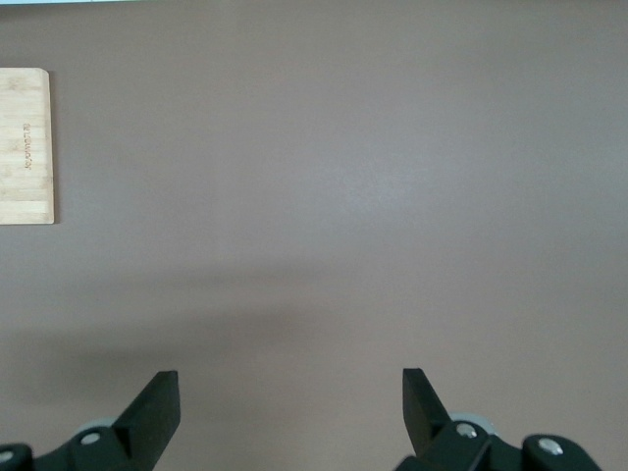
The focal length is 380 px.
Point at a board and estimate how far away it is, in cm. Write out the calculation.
Location: (26, 200)
Edge pixels: (26, 69), (26, 224)
Apparent size = 224 - 69 = 155 px
True size ≈ 23.8 cm
Depth = focal length × true size / apparent size = 380 × 23.8 / 155 = 58.3 cm
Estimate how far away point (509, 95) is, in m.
0.594
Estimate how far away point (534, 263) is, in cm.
60.7
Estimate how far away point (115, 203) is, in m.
0.602
